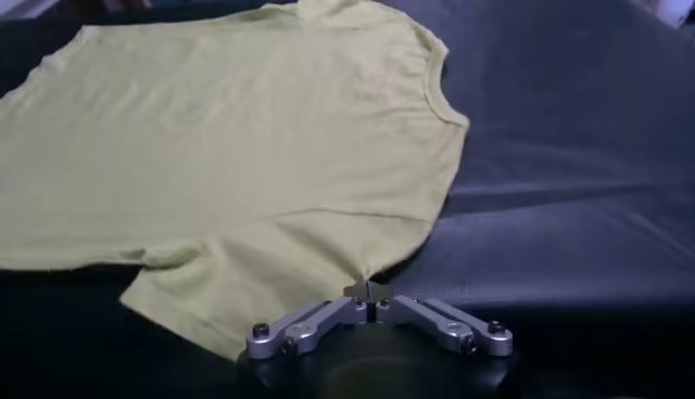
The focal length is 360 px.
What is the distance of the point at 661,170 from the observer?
11.88 inches

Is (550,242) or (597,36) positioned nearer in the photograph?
(550,242)

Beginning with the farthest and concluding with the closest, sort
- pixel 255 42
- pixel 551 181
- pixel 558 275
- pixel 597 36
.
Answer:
pixel 255 42 > pixel 597 36 > pixel 551 181 > pixel 558 275

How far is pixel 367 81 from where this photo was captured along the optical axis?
0.423 metres

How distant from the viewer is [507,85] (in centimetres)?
39.7

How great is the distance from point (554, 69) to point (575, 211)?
205mm

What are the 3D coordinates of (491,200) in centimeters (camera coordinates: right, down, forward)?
(12.1, -0.4, 30.3)

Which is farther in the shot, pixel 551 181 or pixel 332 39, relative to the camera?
pixel 332 39

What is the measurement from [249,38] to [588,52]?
448 millimetres

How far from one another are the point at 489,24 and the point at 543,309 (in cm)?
39.9

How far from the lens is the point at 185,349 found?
0.249 m

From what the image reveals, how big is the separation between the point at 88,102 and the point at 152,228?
10.70 inches

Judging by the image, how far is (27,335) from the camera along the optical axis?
0.269 meters

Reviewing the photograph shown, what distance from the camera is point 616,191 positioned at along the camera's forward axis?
0.296 metres

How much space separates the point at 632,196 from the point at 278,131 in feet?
1.076

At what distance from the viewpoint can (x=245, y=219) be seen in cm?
30.7

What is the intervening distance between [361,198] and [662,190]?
0.814 ft

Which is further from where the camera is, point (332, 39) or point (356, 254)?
point (332, 39)

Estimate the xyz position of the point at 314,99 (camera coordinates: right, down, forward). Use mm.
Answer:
(-40, -122, 411)

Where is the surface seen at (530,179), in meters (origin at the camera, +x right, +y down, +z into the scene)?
(0.159, -0.023, 0.312)

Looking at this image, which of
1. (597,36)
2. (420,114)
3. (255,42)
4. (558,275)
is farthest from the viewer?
(255,42)

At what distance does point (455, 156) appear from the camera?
33.6cm

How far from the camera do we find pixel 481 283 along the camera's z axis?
257mm
